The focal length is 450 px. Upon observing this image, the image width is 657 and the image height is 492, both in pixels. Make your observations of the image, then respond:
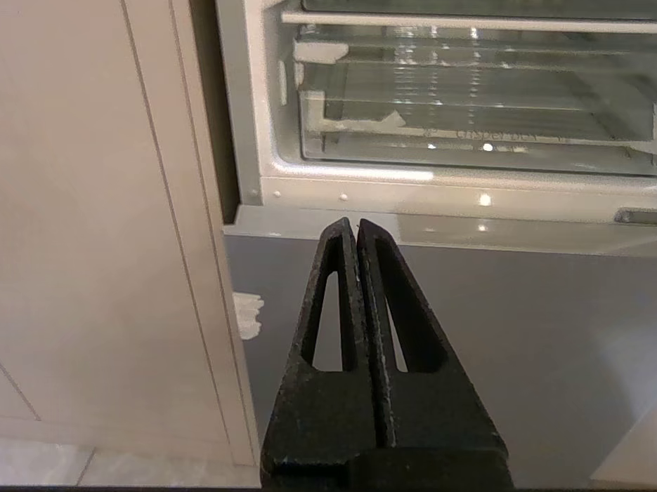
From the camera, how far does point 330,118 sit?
1.792ft

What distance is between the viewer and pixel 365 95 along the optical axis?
0.528 meters

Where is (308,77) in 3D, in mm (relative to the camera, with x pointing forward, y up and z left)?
(514, 192, 23)

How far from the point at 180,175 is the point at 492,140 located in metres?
0.391

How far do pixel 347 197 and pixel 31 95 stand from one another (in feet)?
1.295

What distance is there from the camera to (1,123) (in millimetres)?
547

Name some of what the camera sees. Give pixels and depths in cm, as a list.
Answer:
- fridge drawer (491, 107): 52.9 cm

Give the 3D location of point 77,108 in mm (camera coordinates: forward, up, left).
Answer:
(527, 164, 299)

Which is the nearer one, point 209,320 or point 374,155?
point 374,155

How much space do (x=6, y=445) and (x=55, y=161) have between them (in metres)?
0.937

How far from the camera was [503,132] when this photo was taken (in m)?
0.540

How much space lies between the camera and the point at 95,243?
2.207 feet

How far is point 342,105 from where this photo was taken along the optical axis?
0.534 meters

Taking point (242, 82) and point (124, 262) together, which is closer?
point (242, 82)

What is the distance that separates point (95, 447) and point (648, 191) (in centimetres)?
127.5

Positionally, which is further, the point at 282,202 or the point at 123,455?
the point at 123,455

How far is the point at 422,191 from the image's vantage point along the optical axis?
0.564 metres

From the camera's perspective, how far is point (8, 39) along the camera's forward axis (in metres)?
0.477
